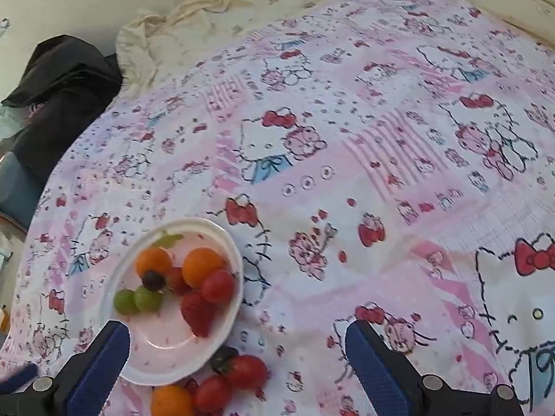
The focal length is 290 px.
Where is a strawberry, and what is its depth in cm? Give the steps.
Pixel: (197, 313)
Endpoints: (182, 297), (211, 326)
Size in the image = √((211 − 182)² + (326 − 297)²) = 41 px
Actual size ≈ 4.0 cm
Depth = focal length × actual size / size in the image = 290 × 4.0 / 41 = 28.3 cm
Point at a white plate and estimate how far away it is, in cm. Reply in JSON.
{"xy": [154, 369], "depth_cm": 27.0}
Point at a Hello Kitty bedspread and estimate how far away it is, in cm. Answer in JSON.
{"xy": [412, 223], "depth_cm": 21.3}
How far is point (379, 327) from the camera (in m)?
0.19
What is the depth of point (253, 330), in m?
0.25
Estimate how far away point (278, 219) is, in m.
0.29
